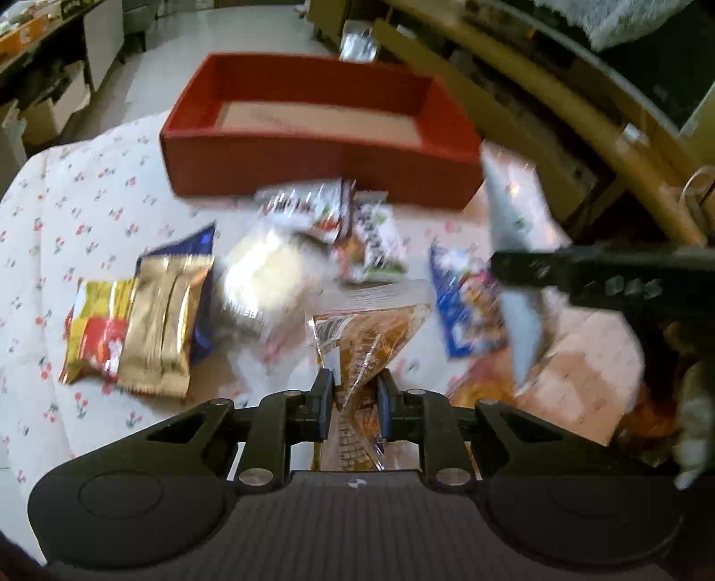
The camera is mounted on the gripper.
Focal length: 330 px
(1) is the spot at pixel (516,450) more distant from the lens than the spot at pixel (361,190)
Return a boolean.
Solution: False
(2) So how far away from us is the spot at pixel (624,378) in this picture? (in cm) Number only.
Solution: 28.2
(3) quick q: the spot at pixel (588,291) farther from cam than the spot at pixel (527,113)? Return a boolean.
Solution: False
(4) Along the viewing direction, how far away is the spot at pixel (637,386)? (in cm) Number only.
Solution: 28.4
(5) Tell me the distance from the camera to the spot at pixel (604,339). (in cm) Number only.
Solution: 29.7
